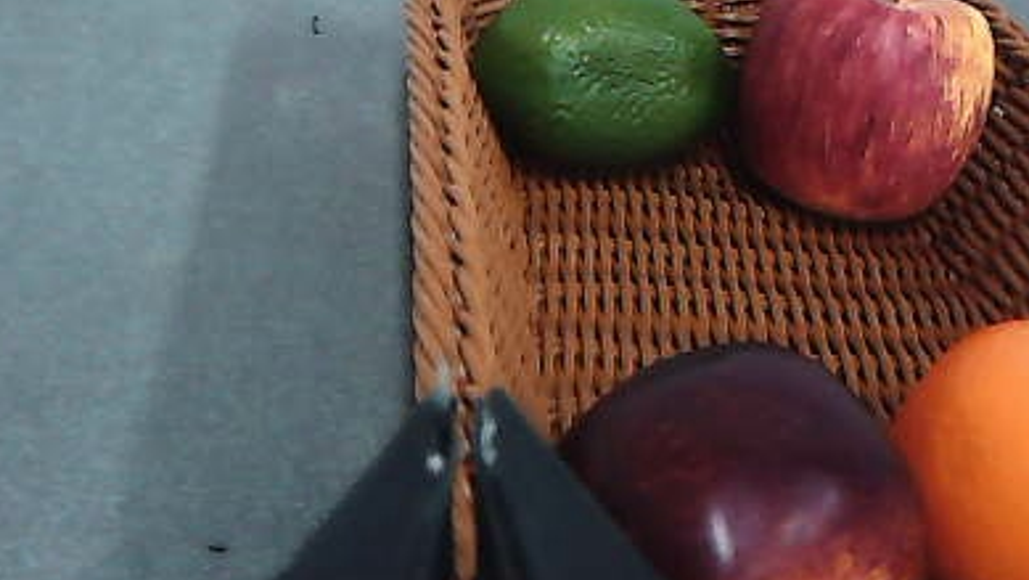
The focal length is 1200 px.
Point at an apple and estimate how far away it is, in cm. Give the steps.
Position in the image: (868, 78)
Opposite edges: (741, 73), (981, 125)
Span in pixels = sqrt((981 - 741)^2 + (125 - 73)^2) = 246 px
True span ≈ 6.8 cm
Depth = focal length * true span / span in pixels = 1200 * 6.8 / 246 = 33.2 cm
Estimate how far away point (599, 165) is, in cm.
36.5
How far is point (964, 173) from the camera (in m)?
0.373
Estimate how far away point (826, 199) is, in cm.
35.1
